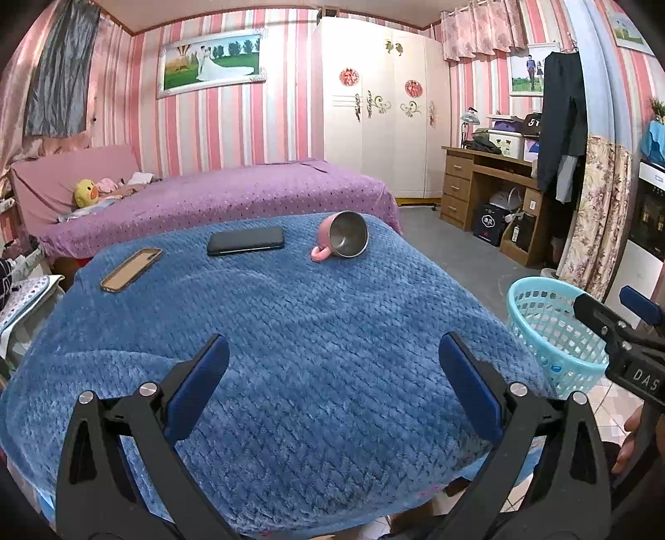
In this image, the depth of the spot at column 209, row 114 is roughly 233 cm.
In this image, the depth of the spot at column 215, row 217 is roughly 103 cm.
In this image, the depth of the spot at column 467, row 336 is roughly 26 cm.
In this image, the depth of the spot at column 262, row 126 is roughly 259 cm.
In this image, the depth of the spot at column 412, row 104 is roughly 233 cm.
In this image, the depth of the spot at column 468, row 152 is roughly 180 cm.
